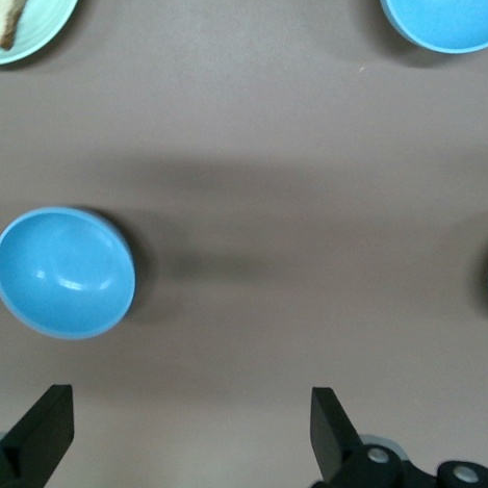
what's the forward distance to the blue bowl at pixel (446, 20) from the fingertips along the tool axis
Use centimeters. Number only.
20.2
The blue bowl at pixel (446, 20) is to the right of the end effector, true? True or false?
True
